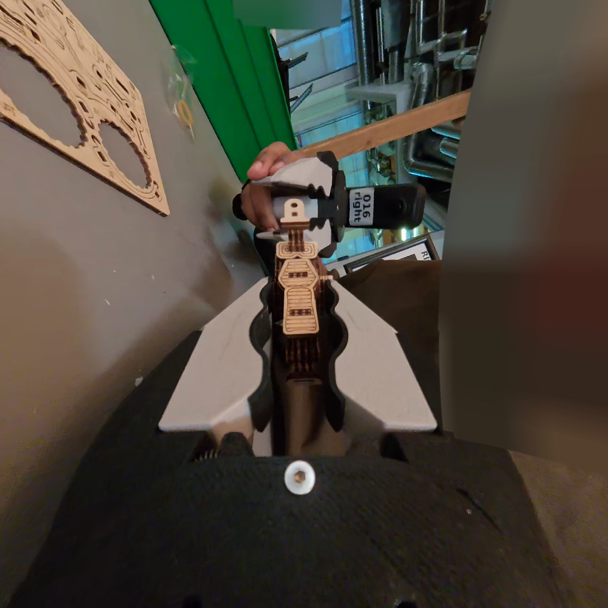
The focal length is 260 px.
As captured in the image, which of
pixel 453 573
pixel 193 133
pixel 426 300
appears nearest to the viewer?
pixel 453 573

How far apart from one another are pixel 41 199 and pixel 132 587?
114 millimetres

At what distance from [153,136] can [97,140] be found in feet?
0.24

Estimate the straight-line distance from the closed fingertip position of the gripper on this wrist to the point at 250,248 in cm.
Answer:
22.5

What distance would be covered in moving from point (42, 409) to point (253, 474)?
68 mm

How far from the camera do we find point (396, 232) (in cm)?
469.8

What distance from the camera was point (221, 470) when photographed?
5.1cm

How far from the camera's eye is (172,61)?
258 millimetres

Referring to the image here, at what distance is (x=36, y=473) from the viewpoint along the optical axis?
6.7cm

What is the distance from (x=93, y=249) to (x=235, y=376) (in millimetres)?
83

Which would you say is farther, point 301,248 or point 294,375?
point 301,248

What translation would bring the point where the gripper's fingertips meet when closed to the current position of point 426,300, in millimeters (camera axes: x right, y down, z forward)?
(153, 11, 167)

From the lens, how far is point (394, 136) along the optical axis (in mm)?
2482

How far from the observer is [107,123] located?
0.13 meters

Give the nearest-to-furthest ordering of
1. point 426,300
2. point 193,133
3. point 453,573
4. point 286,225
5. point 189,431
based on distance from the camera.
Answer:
point 453,573
point 189,431
point 286,225
point 193,133
point 426,300

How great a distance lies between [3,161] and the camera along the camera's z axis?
0.263 feet

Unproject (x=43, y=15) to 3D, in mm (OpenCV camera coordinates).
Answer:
(-112, -124, 110)

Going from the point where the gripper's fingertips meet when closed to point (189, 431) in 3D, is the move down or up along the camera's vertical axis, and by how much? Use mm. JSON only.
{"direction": "down", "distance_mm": 46}

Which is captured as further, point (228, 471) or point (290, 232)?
point (290, 232)

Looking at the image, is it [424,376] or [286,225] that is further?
[286,225]

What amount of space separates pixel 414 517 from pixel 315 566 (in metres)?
0.02

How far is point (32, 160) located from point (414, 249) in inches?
36.30

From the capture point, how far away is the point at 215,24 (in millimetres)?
259

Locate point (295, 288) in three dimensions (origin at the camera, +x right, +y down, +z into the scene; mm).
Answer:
(-4, -7, 116)

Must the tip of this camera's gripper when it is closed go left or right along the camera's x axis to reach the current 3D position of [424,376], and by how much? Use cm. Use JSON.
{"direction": "right", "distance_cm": 3.6}

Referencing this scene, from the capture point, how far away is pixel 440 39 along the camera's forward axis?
2949 mm

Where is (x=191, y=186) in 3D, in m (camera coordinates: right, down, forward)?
(-0.096, -0.101, 0.219)
